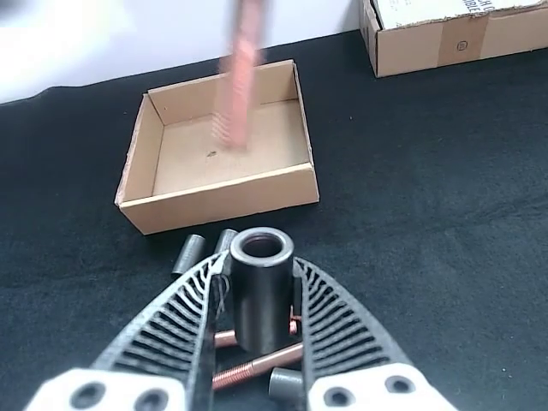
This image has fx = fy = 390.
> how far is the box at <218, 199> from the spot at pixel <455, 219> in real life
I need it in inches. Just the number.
7.0
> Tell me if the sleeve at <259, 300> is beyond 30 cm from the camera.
No.
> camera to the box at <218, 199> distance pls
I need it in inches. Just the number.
11.8
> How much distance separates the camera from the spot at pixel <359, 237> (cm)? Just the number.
29.9
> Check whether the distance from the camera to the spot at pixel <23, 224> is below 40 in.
Yes.
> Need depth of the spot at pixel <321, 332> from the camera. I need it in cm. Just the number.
9.5
